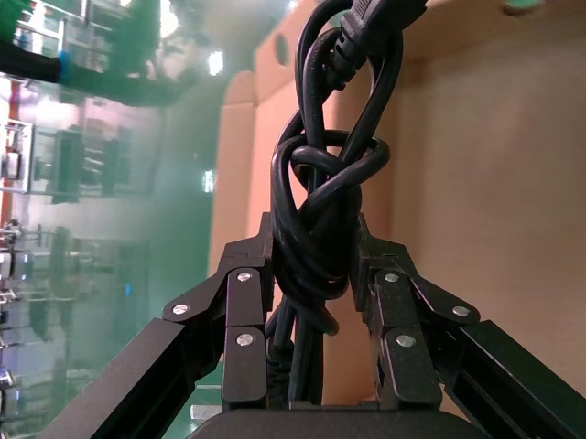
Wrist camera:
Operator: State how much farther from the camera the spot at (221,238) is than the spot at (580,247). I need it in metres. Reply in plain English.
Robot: I'd say 0.231 m.
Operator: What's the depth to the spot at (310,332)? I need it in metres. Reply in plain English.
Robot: Estimated at 0.152 m.
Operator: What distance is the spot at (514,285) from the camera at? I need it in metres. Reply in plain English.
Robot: Depth: 0.213 m.
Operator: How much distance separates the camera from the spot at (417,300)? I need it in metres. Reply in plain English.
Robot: The camera is 0.118 m from the spot at (417,300).
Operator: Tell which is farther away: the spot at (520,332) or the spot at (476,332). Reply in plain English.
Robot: the spot at (520,332)
